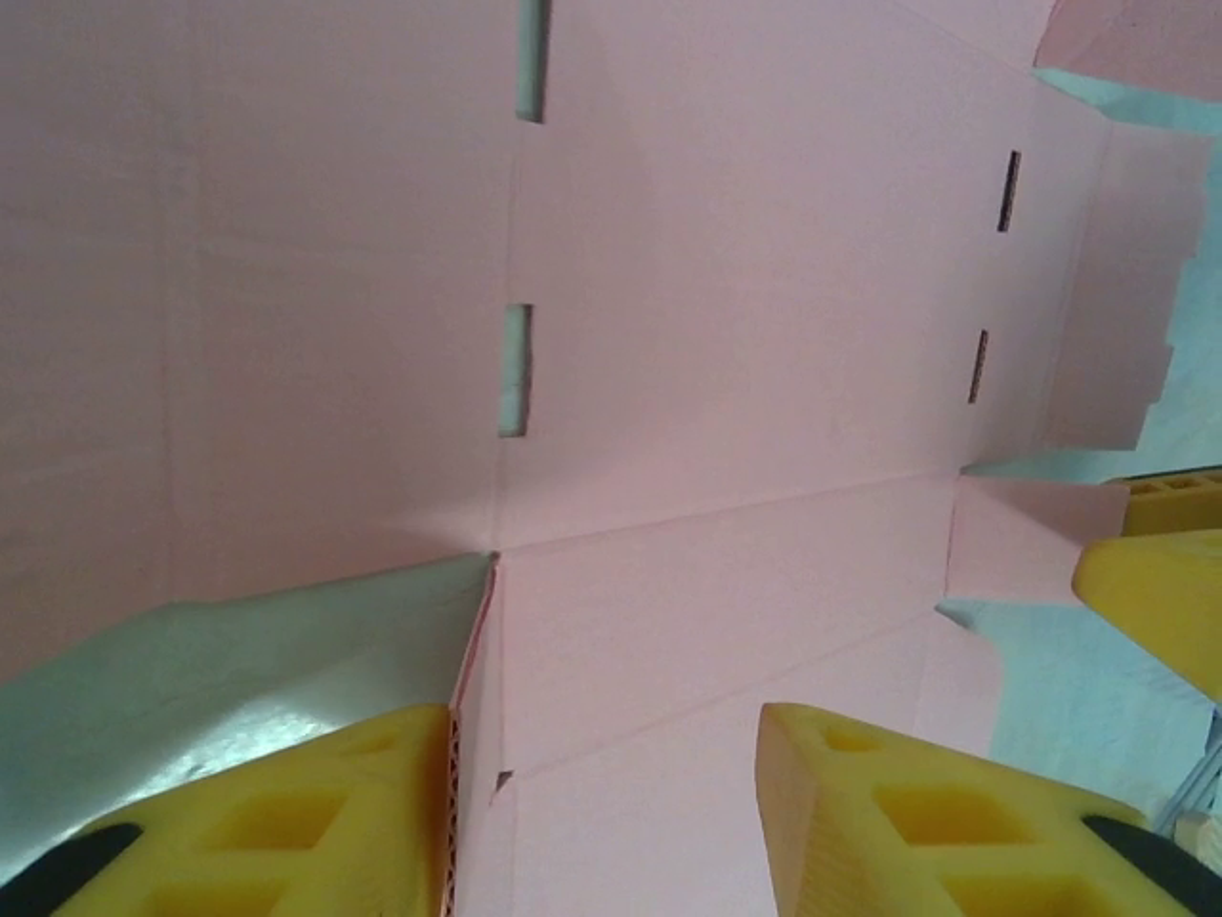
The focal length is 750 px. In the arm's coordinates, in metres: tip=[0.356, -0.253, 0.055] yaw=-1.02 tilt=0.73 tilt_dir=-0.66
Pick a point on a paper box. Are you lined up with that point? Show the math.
Paper box: pixel (726, 287)
Spot straight below the gripper: (477, 657)
Gap right in the image ≈ 0.056 m
Gap up in the image ≈ 0.056 m
Image right, in the arm's axes = (cos(yaw), sin(yaw)) = (cos(-1.02), sin(-1.02)) = (0.523, -0.852)
Image up, in the arm's axes = (-sin(yaw), cos(yaw)) = (0.852, 0.523)
Move = gap right × image right + gap up × image up = 0.056 × (0.523, -0.852) + 0.056 × (0.852, 0.523) = (0.077, -0.018) m
New position = tip + move = (0.356, -0.253) + (0.077, -0.018) = (0.433, -0.271) m
Length of the move = √(0.077² + (-0.018)²) = 0.079 m
Lined up (within 0.02 m)? 0.079 ≥ 0.02, so no
